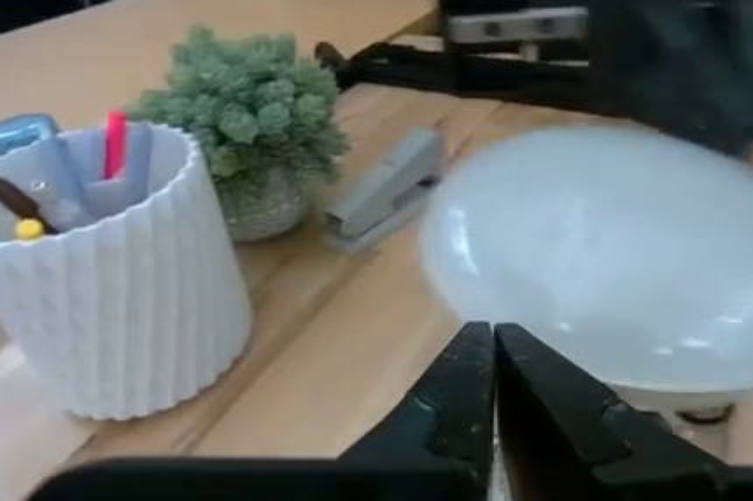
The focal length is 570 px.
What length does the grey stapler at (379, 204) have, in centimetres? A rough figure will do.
12 centimetres.
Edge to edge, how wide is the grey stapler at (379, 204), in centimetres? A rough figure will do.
5 centimetres.
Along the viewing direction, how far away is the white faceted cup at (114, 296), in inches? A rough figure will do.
10 inches.
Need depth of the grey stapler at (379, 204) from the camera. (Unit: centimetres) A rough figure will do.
41 centimetres.
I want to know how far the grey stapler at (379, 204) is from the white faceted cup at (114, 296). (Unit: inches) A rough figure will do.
8 inches.
